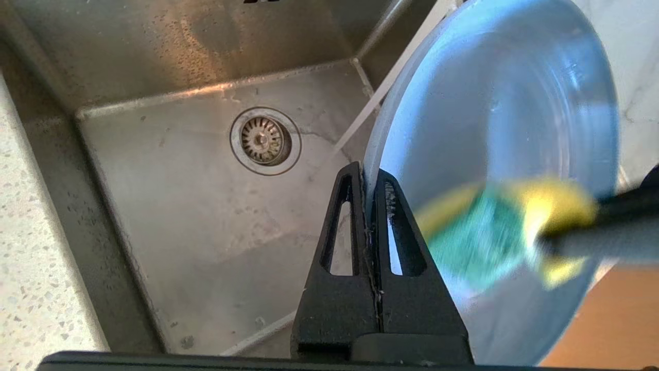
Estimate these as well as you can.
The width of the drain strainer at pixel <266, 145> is 11 cm.
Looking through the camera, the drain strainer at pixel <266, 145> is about 54 cm away.
